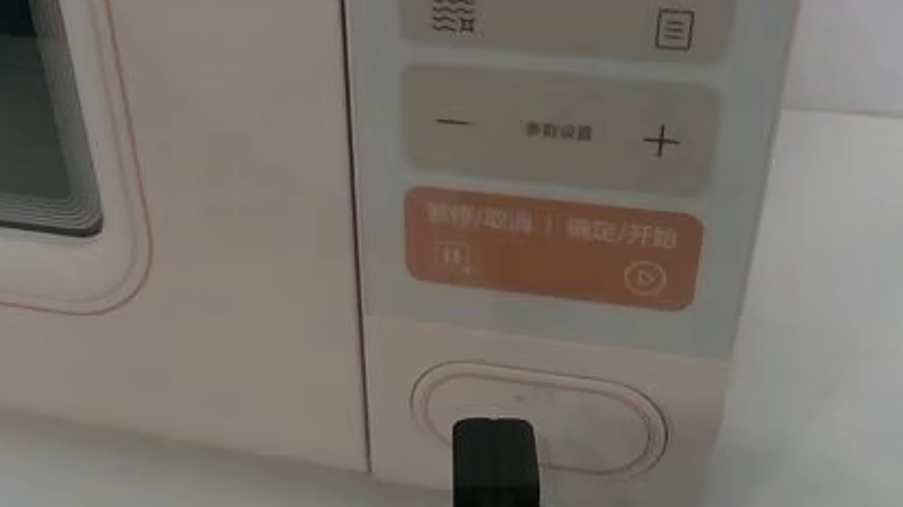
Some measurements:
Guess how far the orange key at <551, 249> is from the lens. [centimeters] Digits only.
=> 17.1
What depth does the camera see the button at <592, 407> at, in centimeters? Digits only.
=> 18.8
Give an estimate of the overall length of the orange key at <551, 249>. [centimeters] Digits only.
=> 5.9
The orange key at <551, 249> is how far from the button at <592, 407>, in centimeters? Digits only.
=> 4.2
